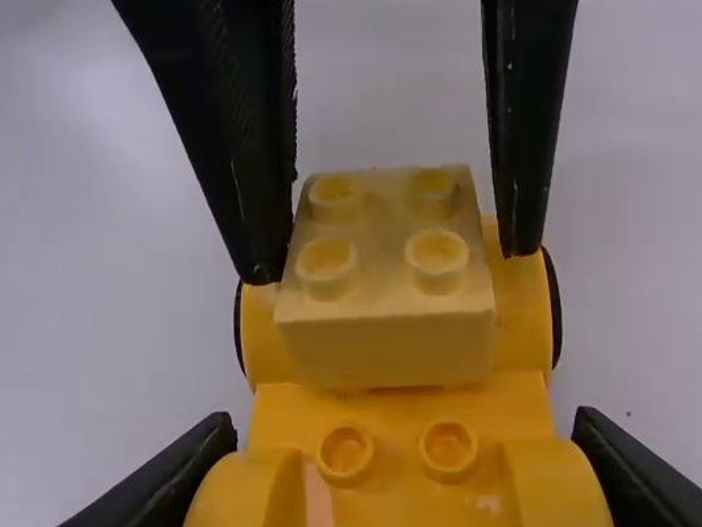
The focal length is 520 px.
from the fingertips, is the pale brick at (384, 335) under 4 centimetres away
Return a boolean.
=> true
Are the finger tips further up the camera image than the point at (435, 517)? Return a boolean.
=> true
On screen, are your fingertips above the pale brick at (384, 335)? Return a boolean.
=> false
